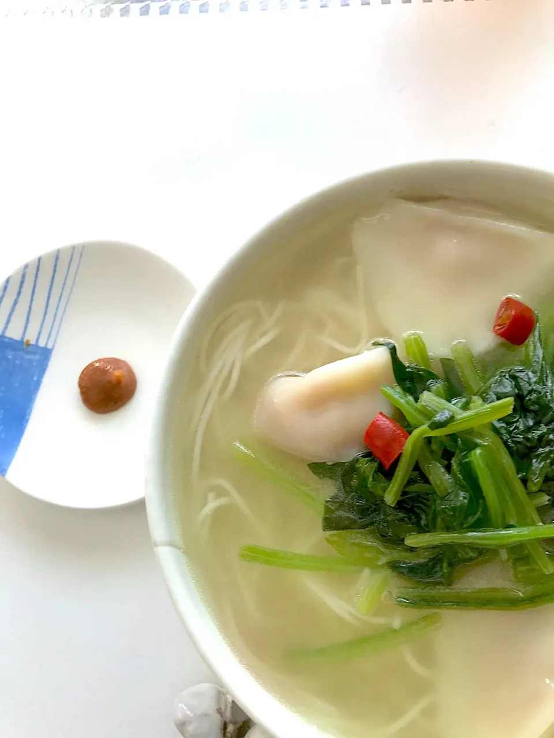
1. What's the depth to the green leafy vegetable located at (368, 642) (millimetres)?
Its depth is about 303 millimetres.
2. Would you mind estimating how wide the dumpling wrapper located at (326, 407) is (millimetres)?
My estimate is 30 millimetres.
3. I'm curious how long the green leafy vegetable located at (368, 642) is. Give it in millimetres.
Somewhere around 48 millimetres.
4. will need to grip the red chili slice located at (385, 438), how wide is it
Give it in millimetres.
13 millimetres or so.
5. Edge to edge, how wide is the green leafy vegetable located at (368, 642) (millimetres)?
It's about 6 millimetres across.
6. Please give distance of the dumpling wrapper located at (326, 407) from the green leafy vegetable located at (368, 642). Give it in millimetres.
73 millimetres or so.
